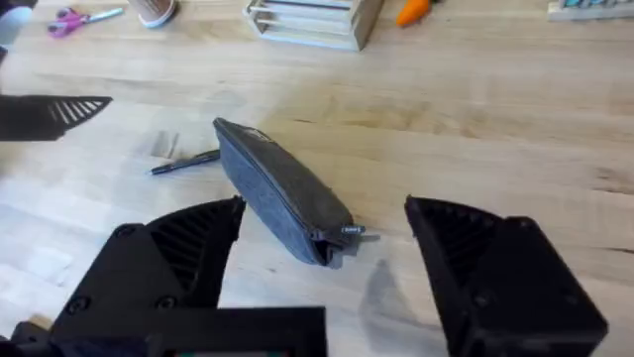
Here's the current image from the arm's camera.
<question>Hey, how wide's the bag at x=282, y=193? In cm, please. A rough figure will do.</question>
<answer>9 cm</answer>
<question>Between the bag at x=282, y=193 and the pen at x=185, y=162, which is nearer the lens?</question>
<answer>The bag</answer>
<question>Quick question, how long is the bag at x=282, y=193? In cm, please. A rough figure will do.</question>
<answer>23 cm</answer>
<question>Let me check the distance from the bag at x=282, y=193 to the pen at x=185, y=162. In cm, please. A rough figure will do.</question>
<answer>24 cm</answer>
